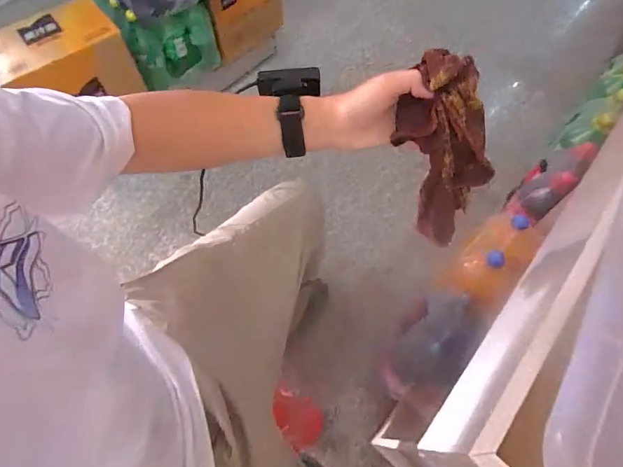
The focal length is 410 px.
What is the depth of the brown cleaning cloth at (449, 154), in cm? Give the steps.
Endpoints: (424, 52), (451, 238)
Actual size ≈ 19.6 cm
Apparent size = sqrt((451 - 424)^2 + (238 - 52)^2) = 188 px
Distance = focal length * actual size / apparent size = 410 * 19.6 / 188 = 42.7 cm
